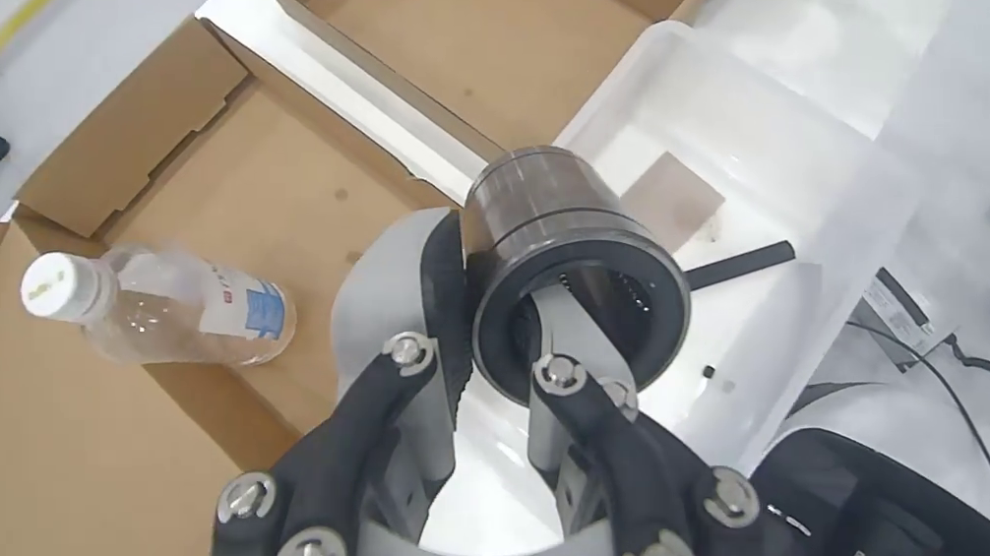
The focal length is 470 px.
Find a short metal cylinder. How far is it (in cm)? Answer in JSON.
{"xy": [544, 219], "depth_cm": 11.8}
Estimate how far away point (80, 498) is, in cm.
31.9
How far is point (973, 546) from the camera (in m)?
0.61
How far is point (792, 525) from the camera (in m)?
0.71
